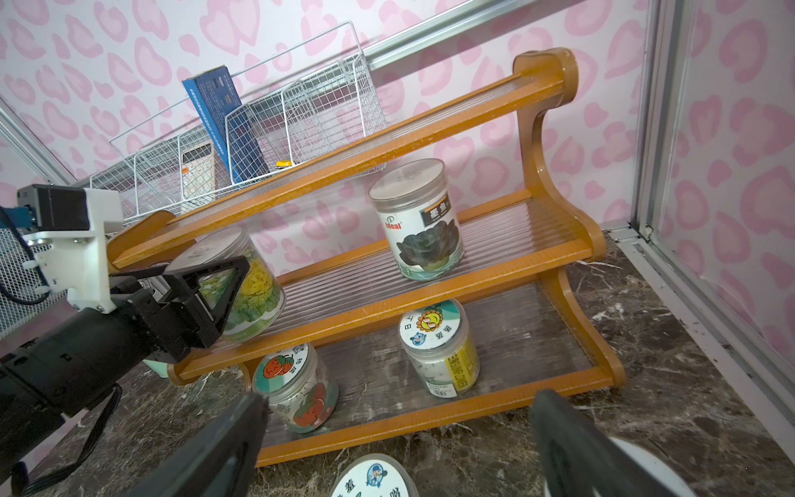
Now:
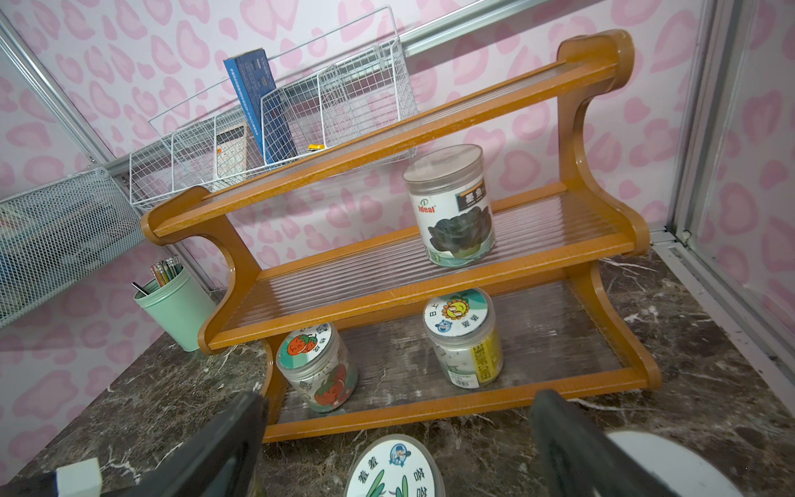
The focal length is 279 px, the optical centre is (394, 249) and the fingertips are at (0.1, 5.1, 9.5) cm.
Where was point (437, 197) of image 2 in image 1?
[403, 213]
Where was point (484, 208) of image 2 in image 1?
[449, 221]
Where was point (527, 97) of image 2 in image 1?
[481, 114]
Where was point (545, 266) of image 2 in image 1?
[511, 276]
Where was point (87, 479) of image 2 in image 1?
out of view
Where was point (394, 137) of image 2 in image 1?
[356, 157]
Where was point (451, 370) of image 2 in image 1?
[429, 381]
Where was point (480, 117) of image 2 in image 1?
[439, 135]
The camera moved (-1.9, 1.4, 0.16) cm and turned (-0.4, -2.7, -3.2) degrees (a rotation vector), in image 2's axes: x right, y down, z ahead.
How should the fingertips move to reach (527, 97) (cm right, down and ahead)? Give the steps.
Match in image 1: (481, 114)
Lens distortion: small
Corrected for the turn = (481, 114) rotated by (0.4, 2.7, 3.2) degrees = (504, 115)
Shift in x = 504 - 527 = -23 px
Pixels from centre = 504 - 394 = 110 px
Depth = (focal length * move right - pixels from centre * move ahead) / shift = (279 * (-1.9) - 110 * 0.16) / (-23) = (-530.1 - 17.6) / (-23) = -547.7 / (-23) = 23.8 cm
Right of the camera ~ 11.4 cm
Down from the camera ~ -12.2 cm
Offset = (right, down, depth) - fingertips = (11.4, -12.2, 23.8) - (0.1, 5.1, 9.5) = (11.3, -17.3, 14.3) cm
Between the fingers? no
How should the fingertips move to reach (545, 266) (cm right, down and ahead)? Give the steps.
Match in image 1: (511, 276)
Lens distortion: small
Corrected for the turn = (511, 276) rotated by (0.4, 2.7, 3.2) degrees = (525, 282)
Shift in x = 525 - 545 = -20 px
Pixels from centre = 525 - 394 = 131 px
Depth = (focal length * move right - pixels from centre * move ahead) / shift = (279 * (-1.9) - 131 * 0.16) / (-20) = (-530.1 - 20.96) / (-20) = -551.06 / (-20) = 27.6 cm
Right of the camera = (x - centre x) * depth / focal length = (545 - 394) * 27.6 / 279 = 14.9 cm
Down from the camera = (y - centre y) * depth / focal length = (266 - 249) * 27.6 / 279 = 1.7 cm
Offset = (right, down, depth) - fingertips = (14.9, 1.7, 27.6) - (0.1, 5.1, 9.5) = (14.8, -3.4, 18.1) cm
Between the fingers? no
